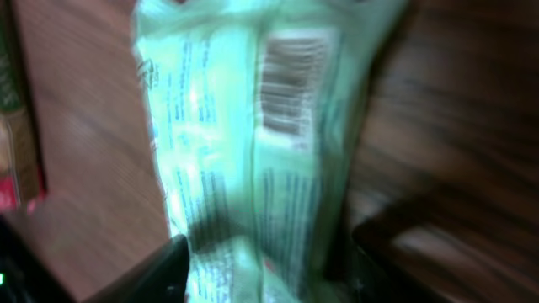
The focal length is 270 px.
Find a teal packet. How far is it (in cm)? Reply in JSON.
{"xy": [255, 64], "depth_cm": 7.7}
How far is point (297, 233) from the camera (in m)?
0.09
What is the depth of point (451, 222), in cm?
7.6
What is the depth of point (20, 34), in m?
0.17
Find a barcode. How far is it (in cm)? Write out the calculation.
Pixel: (295, 60)
Endpoints: (280, 136), (300, 30)
Size in the image = sqrt((300 - 280)**2 + (136 - 30)**2) = 108 px
True size ~ 2.9 cm
Distance from the camera = focal length * true size / size in the image = 270 * 2.9 / 108 = 7.2 cm
